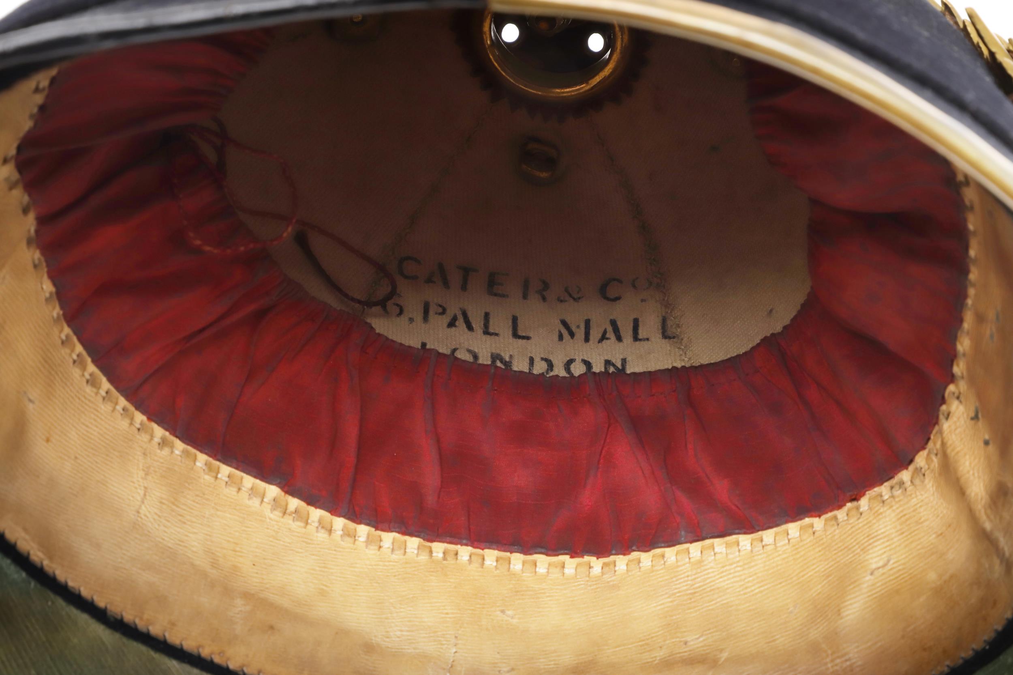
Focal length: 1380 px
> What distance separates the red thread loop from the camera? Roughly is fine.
The red thread loop sits about 12 in away.
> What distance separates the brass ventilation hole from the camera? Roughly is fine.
The brass ventilation hole sits about 14 in away.
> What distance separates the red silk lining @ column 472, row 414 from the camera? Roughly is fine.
The red silk lining @ column 472, row 414 sits about 12 in away.
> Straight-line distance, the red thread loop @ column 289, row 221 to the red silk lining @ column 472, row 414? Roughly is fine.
It comes to 2 in.
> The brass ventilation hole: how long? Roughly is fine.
I'd put the brass ventilation hole at 2 in.
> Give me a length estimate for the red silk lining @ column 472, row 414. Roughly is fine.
It comes to about 7 in.
